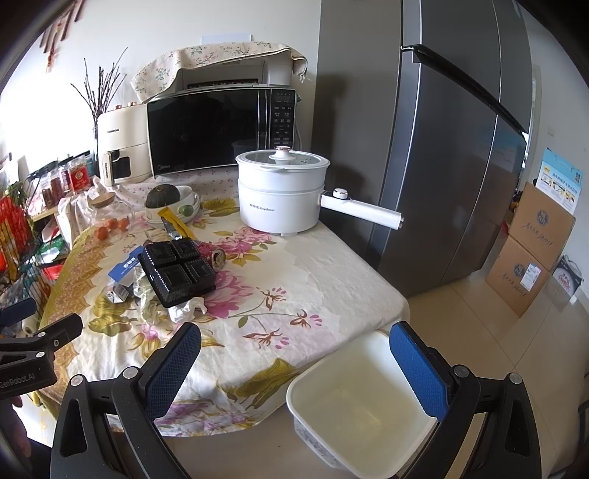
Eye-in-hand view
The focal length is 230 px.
need distance the white bin at x=363, y=409 to the spot at pixel x=381, y=357
[cm] Leave out the unit.
Answer:
20
Depth to the white bin at x=363, y=409, please. [cm] Leave out the unit.
Answer:
46
Judge whether the spot at pixel x=381, y=357 lies more than 77cm away from the camera.
Answer:
no
